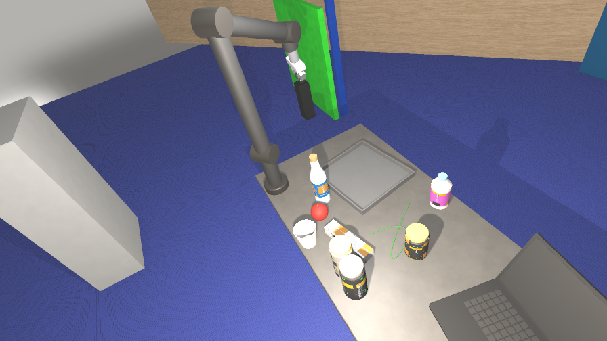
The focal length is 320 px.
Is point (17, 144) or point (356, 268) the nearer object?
point (356, 268)

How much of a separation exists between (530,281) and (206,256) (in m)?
1.739

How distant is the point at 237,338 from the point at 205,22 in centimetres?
148.3

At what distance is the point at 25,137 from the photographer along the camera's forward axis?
148.5 centimetres

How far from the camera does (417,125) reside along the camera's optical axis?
257.7 cm

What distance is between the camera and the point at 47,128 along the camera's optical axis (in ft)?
5.685

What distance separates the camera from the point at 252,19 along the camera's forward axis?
3.409ft

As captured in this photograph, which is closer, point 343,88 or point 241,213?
point 241,213

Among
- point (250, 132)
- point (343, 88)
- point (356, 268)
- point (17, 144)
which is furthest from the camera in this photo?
point (343, 88)

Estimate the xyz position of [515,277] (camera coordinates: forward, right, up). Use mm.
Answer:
(883, 579, -292)

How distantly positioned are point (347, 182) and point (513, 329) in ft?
2.363

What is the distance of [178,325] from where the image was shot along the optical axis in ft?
5.809

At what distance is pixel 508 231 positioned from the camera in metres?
1.786

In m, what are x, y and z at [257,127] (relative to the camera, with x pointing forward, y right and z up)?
(1.160, -0.166, 0.154)

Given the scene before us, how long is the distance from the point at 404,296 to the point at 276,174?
2.160 feet

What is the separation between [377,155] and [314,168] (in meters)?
0.383

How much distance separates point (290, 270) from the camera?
187.4 centimetres

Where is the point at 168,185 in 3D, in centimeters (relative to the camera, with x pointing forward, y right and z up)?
(266.1, -110.9, -11.9)

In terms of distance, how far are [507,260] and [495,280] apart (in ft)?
0.300

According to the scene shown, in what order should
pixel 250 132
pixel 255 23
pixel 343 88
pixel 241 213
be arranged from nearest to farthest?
pixel 255 23 < pixel 250 132 < pixel 241 213 < pixel 343 88

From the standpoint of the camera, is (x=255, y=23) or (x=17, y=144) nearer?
(x=255, y=23)

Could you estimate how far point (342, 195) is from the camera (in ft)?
4.177

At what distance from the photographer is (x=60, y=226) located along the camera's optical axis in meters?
1.680
